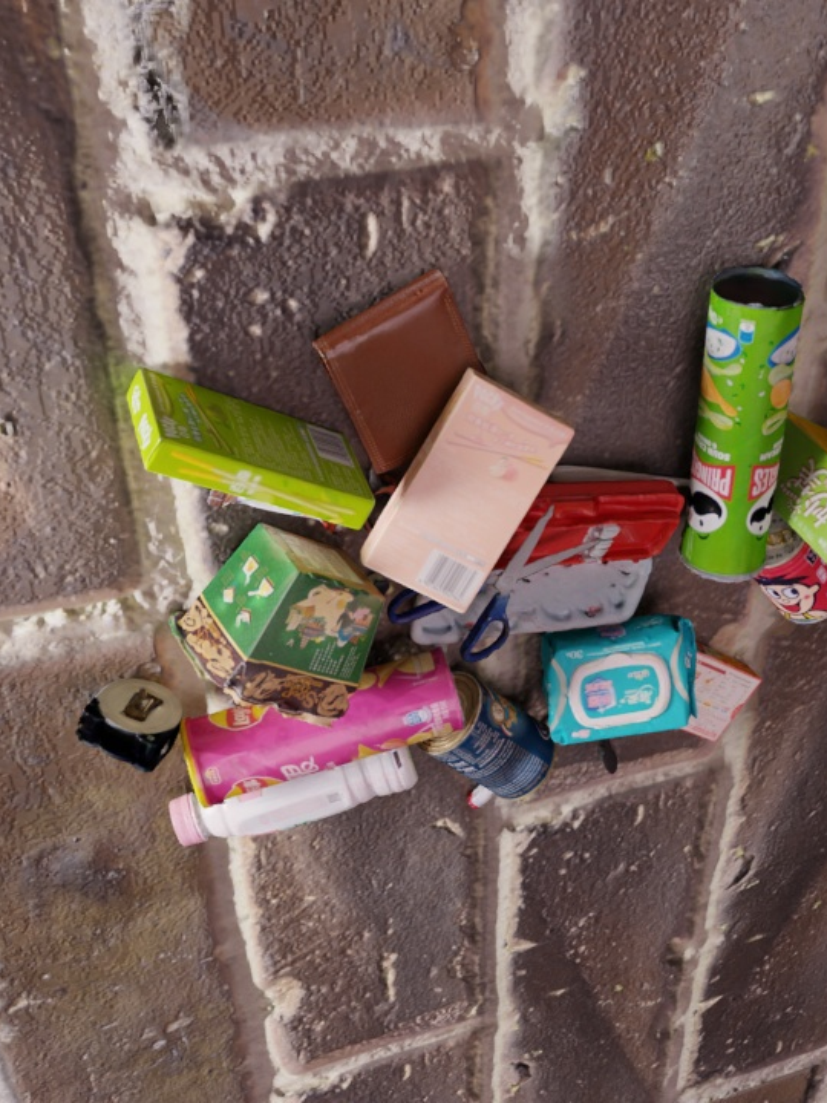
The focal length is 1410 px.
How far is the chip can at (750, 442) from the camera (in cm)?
106.8
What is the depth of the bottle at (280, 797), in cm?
115.0
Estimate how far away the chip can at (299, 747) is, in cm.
109.6
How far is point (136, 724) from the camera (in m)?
1.025
